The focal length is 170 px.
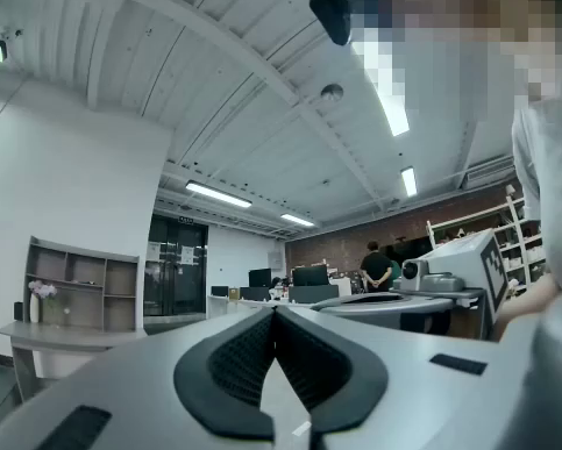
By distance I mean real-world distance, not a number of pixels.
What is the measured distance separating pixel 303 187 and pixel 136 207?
9.526 feet

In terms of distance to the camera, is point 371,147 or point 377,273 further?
point 377,273

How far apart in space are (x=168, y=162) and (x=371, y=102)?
2.96m

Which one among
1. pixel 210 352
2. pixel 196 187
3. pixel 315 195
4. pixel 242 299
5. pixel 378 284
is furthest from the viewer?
pixel 315 195

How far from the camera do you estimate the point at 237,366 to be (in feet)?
0.23

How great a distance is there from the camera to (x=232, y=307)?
170.03 inches

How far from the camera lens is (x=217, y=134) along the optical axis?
2079mm

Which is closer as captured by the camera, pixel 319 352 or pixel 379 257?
pixel 319 352

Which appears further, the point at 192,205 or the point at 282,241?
the point at 282,241

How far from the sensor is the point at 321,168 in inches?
115.87

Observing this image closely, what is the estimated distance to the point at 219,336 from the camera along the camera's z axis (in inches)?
2.78

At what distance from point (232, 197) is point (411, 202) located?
4.48 meters

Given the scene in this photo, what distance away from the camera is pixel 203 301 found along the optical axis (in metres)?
4.06

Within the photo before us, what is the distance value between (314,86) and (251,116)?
0.80m

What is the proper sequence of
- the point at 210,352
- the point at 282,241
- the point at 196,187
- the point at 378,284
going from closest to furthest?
the point at 210,352 → the point at 196,187 → the point at 378,284 → the point at 282,241

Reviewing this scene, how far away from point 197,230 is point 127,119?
3422 millimetres

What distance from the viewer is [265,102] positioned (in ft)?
5.70

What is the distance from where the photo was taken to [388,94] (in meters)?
1.23

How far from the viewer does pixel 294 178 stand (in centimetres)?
322.7

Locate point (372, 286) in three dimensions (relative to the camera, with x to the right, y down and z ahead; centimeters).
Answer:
(171.6, 114.3, 296.2)

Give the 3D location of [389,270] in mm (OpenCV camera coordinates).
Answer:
(1999, 831, 2902)

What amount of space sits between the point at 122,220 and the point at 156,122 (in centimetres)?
125.8

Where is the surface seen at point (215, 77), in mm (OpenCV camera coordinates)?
(-629, -1462, 1365)
